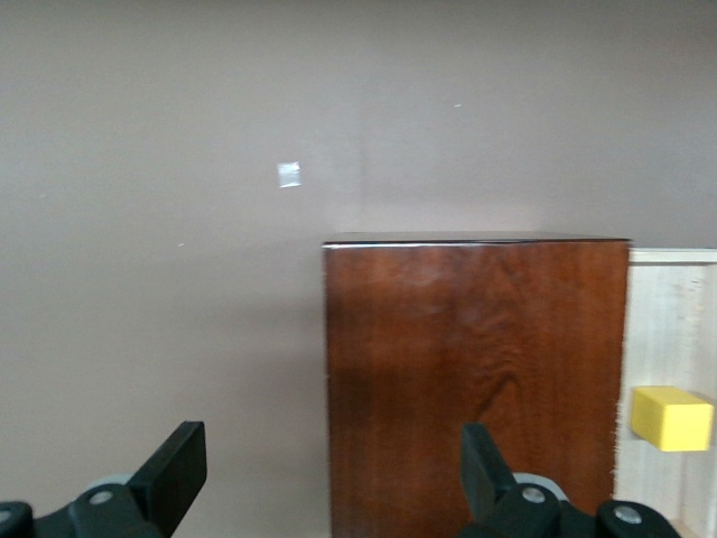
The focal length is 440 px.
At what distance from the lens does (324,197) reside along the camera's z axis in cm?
55.7

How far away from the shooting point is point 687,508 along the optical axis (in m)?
0.486

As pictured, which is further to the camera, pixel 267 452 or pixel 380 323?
pixel 267 452

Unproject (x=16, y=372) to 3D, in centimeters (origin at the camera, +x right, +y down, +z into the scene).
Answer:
(-46.3, 13.2, 57.6)

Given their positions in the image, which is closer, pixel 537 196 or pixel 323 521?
pixel 537 196

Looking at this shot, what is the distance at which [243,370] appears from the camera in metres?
0.581

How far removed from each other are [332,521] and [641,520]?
35.1cm

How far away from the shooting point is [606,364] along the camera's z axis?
1.215 feet

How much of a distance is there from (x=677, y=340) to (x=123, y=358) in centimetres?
67.2

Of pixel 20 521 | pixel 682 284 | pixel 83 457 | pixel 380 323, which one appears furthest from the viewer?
pixel 83 457

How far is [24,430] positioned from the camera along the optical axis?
58.6 cm

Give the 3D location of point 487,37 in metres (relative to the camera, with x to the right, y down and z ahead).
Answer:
(0.157, -0.294, 0.536)

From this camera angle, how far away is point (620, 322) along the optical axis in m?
0.366

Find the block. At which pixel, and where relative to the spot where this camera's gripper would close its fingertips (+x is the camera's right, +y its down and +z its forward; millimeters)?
(671, 418), offset (315, 80, 260)

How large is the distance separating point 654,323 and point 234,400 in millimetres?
517

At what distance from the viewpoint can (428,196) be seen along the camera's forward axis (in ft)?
1.834

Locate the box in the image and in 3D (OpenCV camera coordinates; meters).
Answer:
(476, 382), at (0.098, 0.093, 0.371)

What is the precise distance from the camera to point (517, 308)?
1.193 ft

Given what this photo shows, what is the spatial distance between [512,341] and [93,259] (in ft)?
1.706
